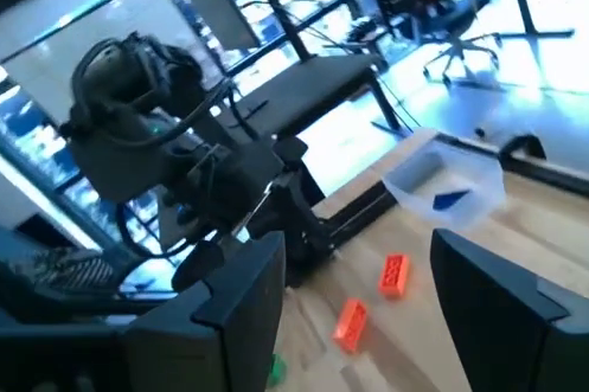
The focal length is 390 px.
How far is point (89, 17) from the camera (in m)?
2.877
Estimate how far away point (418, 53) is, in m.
3.601
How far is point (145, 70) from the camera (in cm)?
34.7
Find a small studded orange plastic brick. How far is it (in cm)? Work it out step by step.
Pixel: (351, 322)
Endpoints: (342, 348), (359, 301)
Apparent size = √((359 − 342)² + (348 − 301)²) = 50 px
Actual size ≈ 6.7 cm
Distance from the camera = focal length × actual size / apparent size = 390 × 6.7 / 50 = 52.3 cm
